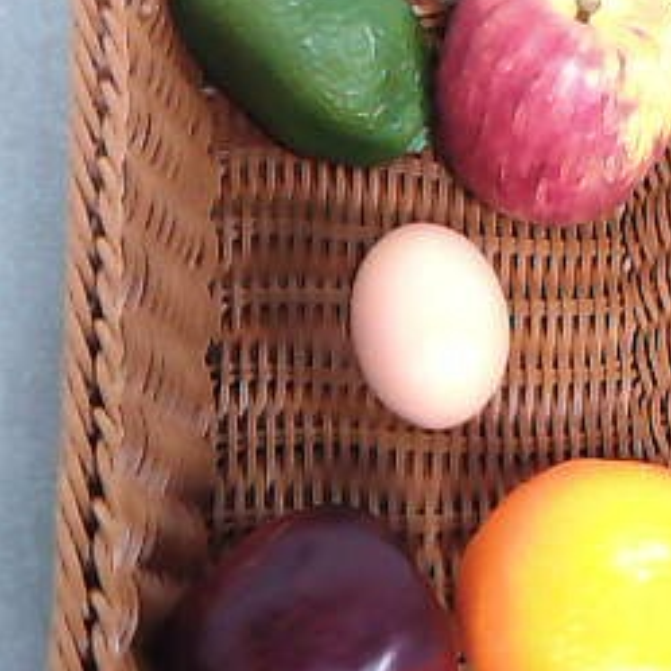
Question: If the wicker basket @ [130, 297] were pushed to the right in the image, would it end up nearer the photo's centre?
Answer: yes

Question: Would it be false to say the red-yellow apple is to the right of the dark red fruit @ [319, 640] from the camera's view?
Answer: no

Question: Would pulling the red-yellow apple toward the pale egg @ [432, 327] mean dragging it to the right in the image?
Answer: no

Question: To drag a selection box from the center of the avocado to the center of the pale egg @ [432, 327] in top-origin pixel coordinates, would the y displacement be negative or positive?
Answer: positive

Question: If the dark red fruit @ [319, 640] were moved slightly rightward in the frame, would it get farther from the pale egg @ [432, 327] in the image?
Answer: no

